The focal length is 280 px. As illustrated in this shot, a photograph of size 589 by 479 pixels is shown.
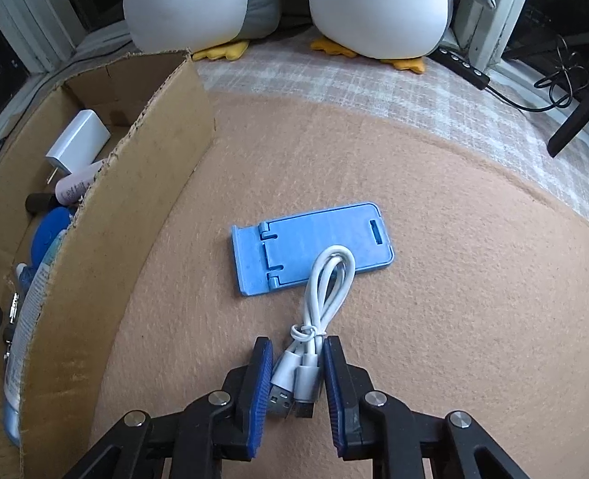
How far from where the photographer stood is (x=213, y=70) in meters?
0.22

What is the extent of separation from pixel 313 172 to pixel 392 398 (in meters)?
0.13

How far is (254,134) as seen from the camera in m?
0.18

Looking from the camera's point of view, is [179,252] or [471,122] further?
[471,122]

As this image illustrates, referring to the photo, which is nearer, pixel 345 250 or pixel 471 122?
pixel 345 250

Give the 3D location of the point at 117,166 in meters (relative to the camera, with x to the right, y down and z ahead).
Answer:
(-0.072, -0.032, 0.096)

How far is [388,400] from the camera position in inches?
2.74

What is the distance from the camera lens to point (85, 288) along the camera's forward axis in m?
0.09

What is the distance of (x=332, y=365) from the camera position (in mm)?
91

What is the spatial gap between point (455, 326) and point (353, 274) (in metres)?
0.06

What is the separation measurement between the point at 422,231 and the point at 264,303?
0.304ft

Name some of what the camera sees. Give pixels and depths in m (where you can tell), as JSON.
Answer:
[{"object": "cardboard box", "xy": [123, 212], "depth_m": 0.109}, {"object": "white USB cable", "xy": [318, 316]}, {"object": "blue phone stand", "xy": [311, 246], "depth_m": 0.138}, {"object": "tan felt desk", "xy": [477, 298], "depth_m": 0.126}]

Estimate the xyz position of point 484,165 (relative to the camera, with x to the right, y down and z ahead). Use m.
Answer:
(0.132, -0.057, 0.160)

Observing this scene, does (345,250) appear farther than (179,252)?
No

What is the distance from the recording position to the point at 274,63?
0.711 feet

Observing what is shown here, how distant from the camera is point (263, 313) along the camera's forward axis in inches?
5.14

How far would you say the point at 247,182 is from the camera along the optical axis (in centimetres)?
16.1

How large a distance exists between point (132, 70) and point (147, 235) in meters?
0.12
